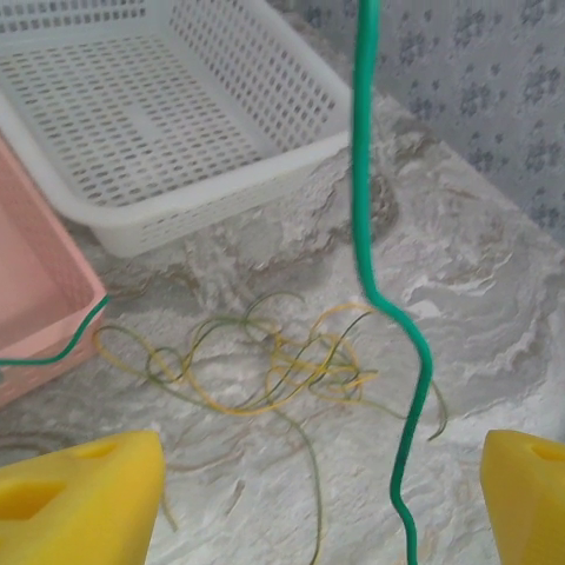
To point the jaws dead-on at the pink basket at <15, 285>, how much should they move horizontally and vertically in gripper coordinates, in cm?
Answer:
left by 22.3 cm; down by 7.4 cm
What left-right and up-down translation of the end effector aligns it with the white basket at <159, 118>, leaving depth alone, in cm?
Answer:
left by 16.2 cm; up by 2.2 cm
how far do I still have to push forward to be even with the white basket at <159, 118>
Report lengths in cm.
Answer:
approximately 41.6 cm
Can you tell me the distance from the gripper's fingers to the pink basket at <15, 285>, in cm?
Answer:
approximately 32.8 cm
